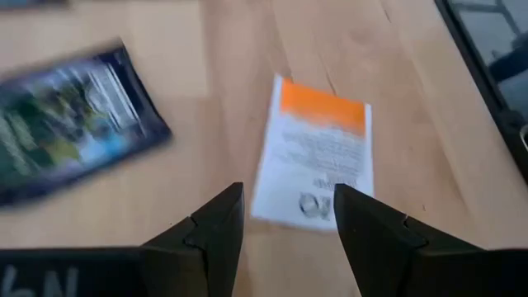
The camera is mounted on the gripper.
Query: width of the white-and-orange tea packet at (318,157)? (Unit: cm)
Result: 6.8
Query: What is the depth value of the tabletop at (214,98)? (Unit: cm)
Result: 15.3
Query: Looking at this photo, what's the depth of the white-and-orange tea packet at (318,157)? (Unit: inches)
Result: 6.0
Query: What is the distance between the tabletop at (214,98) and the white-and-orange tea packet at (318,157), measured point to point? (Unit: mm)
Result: 68
